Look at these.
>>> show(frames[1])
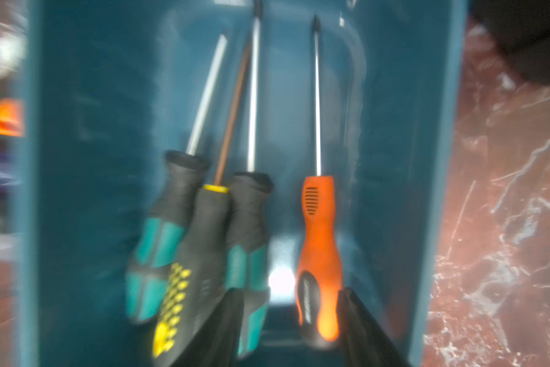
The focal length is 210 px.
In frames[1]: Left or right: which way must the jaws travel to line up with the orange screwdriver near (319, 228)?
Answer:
Right.
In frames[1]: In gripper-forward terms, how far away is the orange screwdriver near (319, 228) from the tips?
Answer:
0.041 m.
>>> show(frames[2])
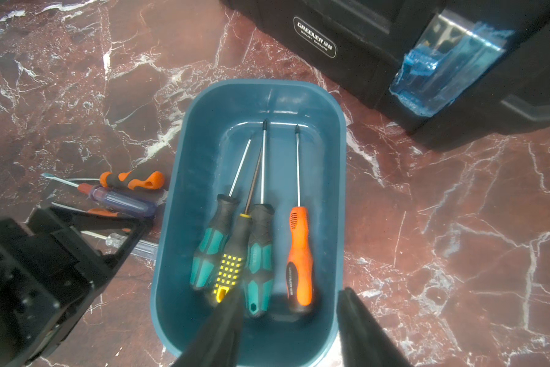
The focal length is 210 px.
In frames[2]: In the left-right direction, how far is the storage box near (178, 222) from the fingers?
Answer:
Left: 0.112 m.
